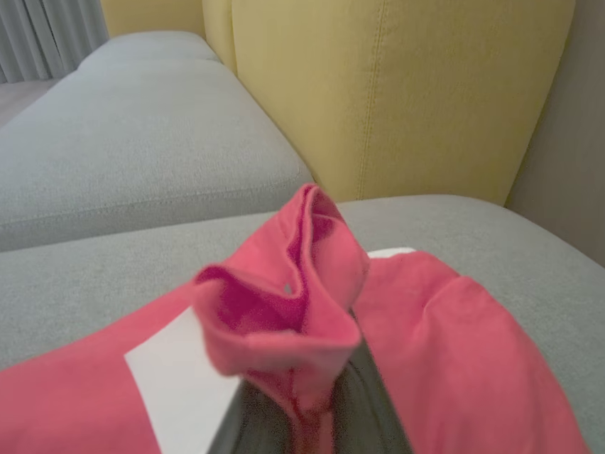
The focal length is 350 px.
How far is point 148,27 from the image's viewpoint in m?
2.31

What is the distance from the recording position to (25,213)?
439 mm

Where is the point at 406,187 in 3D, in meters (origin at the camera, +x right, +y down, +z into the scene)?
(0.147, -0.055, 0.502)

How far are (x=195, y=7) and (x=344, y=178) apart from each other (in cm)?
227.7

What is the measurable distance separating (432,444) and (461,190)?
0.46 meters

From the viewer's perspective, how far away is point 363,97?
459 millimetres

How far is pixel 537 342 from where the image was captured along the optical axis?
0.678 ft

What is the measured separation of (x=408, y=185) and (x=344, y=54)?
18.9 cm

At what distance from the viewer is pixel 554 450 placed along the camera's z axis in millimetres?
127

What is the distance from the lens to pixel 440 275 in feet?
0.73

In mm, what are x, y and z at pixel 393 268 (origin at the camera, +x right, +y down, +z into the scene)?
(58, 27, 222)

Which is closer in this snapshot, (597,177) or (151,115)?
(597,177)

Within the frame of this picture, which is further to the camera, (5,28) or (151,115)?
(5,28)

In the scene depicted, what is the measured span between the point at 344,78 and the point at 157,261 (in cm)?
33.8

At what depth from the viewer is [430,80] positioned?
1.430ft

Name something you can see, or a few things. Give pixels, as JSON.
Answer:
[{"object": "garment", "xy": [286, 314]}]

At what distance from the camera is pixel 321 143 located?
56.6 cm

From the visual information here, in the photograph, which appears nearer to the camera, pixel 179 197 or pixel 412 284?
pixel 412 284
